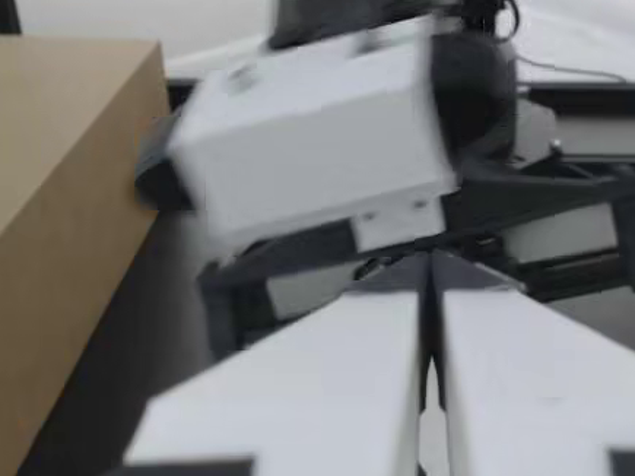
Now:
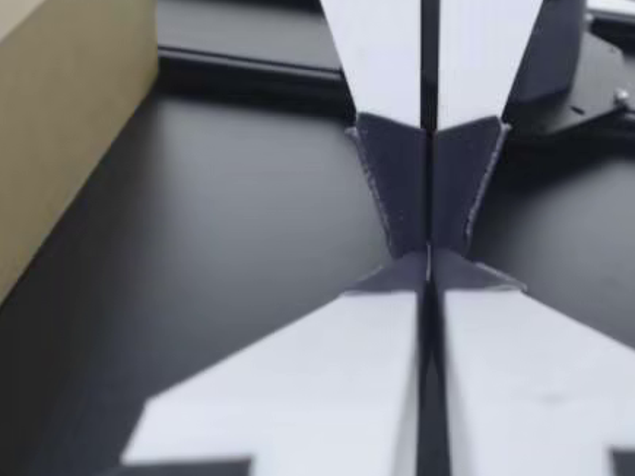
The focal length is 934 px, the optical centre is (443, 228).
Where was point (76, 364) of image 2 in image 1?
[150, 387]
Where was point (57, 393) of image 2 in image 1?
[139, 408]
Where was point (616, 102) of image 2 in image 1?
[552, 149]
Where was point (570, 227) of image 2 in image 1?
[524, 248]
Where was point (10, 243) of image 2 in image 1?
[88, 304]
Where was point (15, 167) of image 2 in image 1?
[87, 244]
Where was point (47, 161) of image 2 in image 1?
[108, 242]
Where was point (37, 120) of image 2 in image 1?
[99, 209]
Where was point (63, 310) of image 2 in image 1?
[133, 352]
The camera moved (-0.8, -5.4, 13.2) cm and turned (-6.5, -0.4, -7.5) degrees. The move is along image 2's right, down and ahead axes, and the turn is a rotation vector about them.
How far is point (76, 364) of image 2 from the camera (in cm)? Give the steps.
Same point in image 1: (150, 387)
Lens distortion: small
Without the rotation = (150, 387) rotated by (6.5, 0.4, 7.5) degrees = (149, 241)
Disparity in y = 241 − 364 = -123 px
Pixels from centre = 241 − 228 = 13 px
Depth = (focal length × move down − pixels from centre × move ahead) ÷ disparity = (934 × (-5.4) − 13 × 13.2) ÷ (-123) = (-5043.6 − 171.6) ÷ (-123) = -5215.2 ÷ (-123) = 42.4 cm
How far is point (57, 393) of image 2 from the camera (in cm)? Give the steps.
Same point in image 1: (139, 408)
Lens distortion: small
Without the rotation = (139, 408) rotated by (6.5, 0.4, 7.5) degrees = (136, 260)
Disparity in y = 260 − 393 = -133 px
Pixels from centre = 260 − 228 = 32 px
Depth = (focal length × move down − pixels from centre × move ahead) ÷ disparity = (934 × (-5.4) − 32 × 13.2) ÷ (-133) = (-5043.6 − 422.4) ÷ (-133) = -5466 ÷ (-133) = 41.1 cm
